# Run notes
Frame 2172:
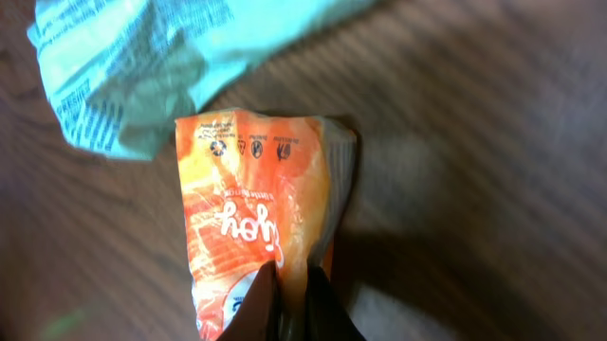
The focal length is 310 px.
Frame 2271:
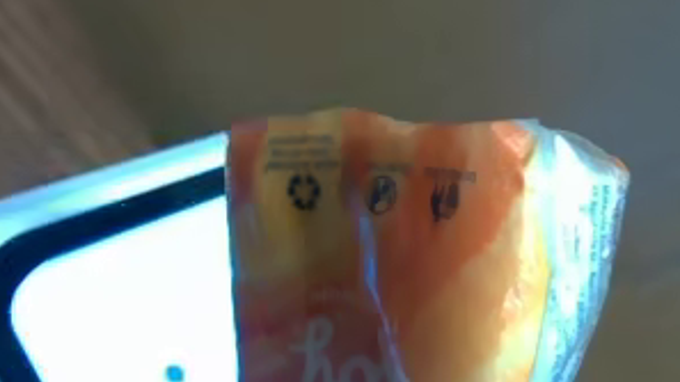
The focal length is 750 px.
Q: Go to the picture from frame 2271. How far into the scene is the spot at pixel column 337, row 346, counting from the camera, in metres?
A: approx. 0.092 metres
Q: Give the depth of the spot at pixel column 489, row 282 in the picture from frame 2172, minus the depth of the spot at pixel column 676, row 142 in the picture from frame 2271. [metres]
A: -0.111 metres
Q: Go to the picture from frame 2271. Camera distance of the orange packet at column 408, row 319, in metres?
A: approx. 0.082 metres
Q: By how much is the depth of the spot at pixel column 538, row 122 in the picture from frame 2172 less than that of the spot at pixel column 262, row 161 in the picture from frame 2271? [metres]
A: 0.020 metres
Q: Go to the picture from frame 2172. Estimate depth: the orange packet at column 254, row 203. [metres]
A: approx. 0.086 metres
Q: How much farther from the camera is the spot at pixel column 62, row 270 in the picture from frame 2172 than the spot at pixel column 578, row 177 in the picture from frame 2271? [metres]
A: 0.098 metres
